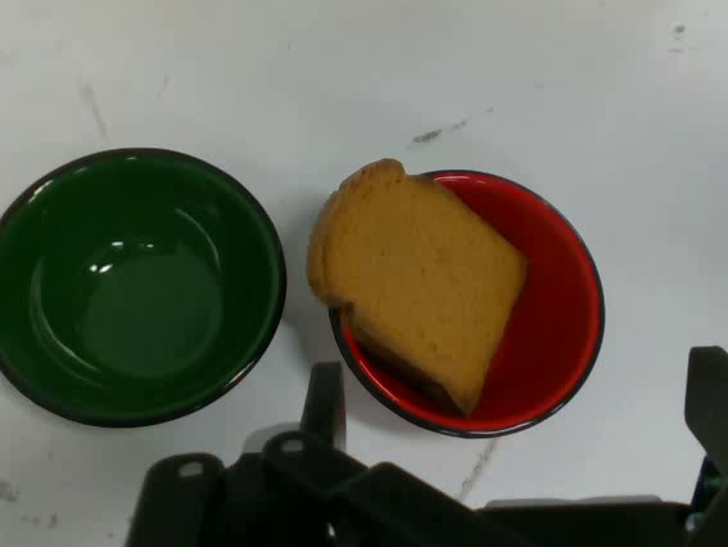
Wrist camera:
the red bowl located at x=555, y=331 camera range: 0.388 m
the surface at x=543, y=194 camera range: 0.474 m
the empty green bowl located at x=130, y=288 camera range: 0.397 m
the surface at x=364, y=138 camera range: 0.464 m
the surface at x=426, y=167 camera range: 0.465 m
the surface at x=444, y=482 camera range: 0.401 m
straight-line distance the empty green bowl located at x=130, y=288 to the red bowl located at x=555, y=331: 0.215 m
